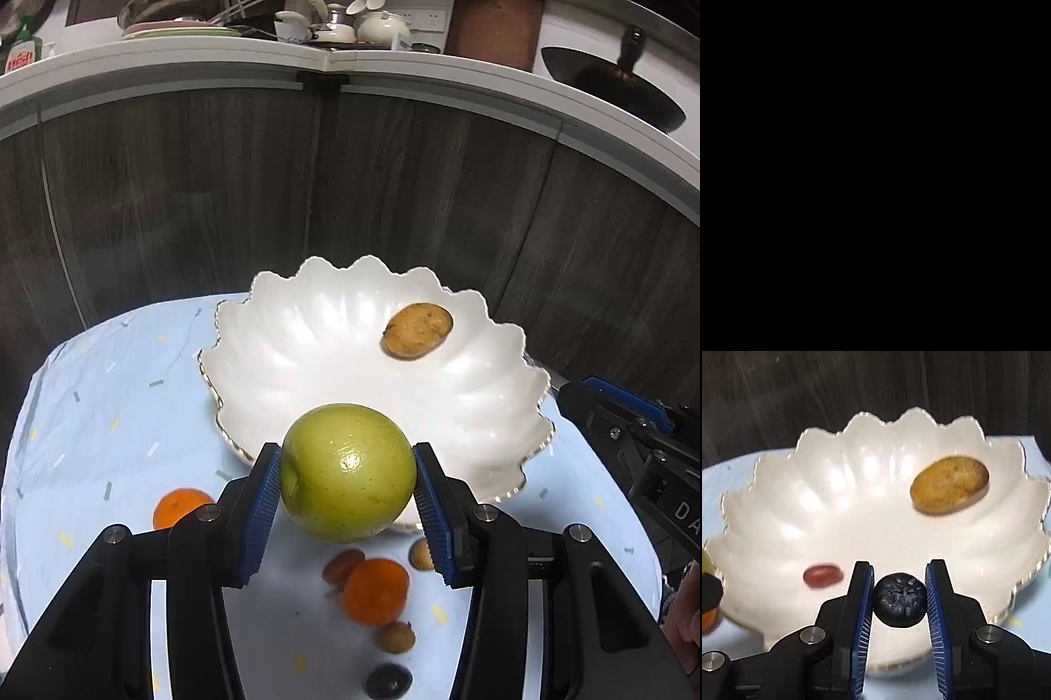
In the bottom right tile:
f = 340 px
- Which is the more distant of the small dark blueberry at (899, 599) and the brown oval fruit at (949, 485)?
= brown oval fruit
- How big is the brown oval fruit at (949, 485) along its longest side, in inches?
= 3.0
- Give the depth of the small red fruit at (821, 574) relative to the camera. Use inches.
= 10.5
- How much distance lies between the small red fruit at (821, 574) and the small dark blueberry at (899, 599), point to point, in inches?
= 7.1
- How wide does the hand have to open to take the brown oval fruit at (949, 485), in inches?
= 2.1
